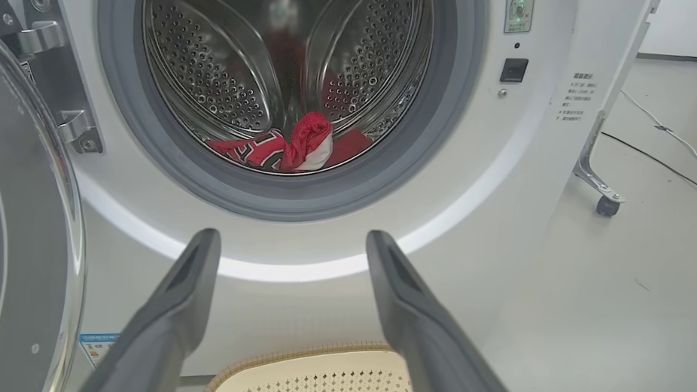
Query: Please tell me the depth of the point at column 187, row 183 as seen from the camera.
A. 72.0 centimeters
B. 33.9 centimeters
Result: B
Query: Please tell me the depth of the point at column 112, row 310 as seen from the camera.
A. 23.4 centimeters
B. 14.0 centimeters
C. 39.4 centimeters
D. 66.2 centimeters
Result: C
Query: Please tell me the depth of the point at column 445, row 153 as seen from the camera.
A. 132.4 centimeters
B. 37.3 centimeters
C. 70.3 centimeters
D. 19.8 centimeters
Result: B
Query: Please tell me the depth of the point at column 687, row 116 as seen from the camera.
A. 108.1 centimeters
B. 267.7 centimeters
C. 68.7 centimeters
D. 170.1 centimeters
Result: D
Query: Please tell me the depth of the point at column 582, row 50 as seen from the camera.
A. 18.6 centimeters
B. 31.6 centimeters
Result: B
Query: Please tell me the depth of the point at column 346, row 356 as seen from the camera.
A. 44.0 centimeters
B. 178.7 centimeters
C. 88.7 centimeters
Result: A
